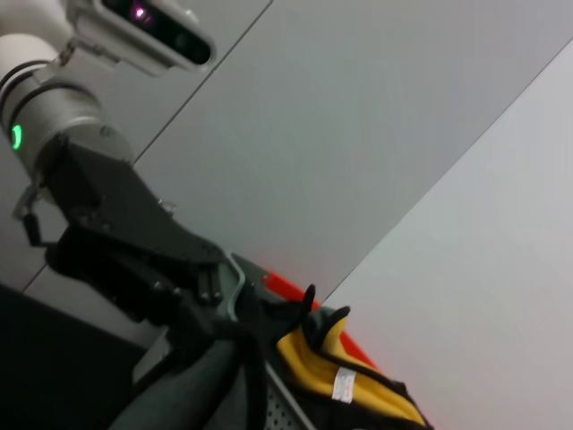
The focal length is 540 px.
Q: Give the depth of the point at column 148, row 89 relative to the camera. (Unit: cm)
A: Depth: 57.6 centimetres.
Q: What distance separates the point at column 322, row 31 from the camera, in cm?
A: It's roughly 63.2 centimetres from the lens.
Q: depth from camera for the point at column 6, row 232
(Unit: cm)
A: 58.9 centimetres from the camera.
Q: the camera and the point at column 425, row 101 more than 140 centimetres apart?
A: No.
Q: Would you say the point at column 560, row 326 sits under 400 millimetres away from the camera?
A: No.
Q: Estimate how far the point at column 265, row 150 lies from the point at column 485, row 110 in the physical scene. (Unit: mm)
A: Around 354 millimetres, point to point.
